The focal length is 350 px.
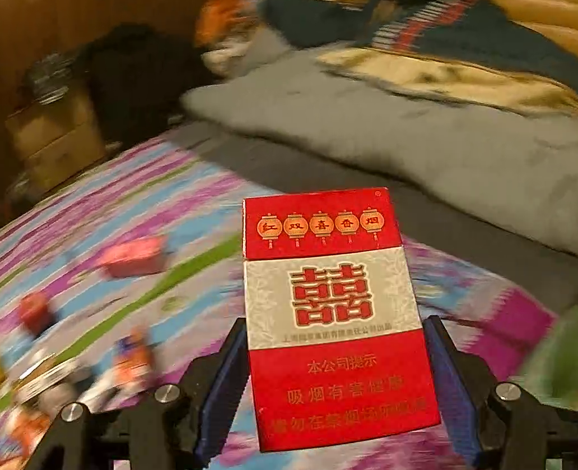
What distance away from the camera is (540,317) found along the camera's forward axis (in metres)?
0.30

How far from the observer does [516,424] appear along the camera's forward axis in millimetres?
53

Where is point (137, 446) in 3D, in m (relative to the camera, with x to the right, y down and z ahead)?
(-0.034, 0.044, 0.057)

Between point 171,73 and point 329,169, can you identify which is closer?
point 329,169

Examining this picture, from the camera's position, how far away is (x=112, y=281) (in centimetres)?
55.9

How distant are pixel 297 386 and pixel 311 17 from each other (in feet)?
4.68

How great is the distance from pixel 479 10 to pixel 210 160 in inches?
36.30

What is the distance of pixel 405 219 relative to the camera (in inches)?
20.29

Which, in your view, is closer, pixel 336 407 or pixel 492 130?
pixel 336 407

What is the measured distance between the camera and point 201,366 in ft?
0.29

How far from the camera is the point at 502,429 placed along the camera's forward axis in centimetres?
5.5

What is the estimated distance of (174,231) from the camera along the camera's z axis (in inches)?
25.49

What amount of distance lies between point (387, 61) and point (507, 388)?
2.934ft

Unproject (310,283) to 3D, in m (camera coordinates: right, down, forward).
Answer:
(0.007, 0.015, 0.108)

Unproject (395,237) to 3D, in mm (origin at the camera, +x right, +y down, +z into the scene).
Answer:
(36, 1, 113)

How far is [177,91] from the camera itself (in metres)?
1.65

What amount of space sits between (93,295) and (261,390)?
22.45 inches

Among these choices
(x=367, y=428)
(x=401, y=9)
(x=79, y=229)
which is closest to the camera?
(x=367, y=428)

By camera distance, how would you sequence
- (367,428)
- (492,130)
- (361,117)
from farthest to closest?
(361,117) > (492,130) > (367,428)

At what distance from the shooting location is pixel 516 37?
634mm

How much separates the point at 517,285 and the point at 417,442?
237 millimetres

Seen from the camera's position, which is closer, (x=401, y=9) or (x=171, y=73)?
(x=401, y=9)

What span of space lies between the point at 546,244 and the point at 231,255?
482 millimetres
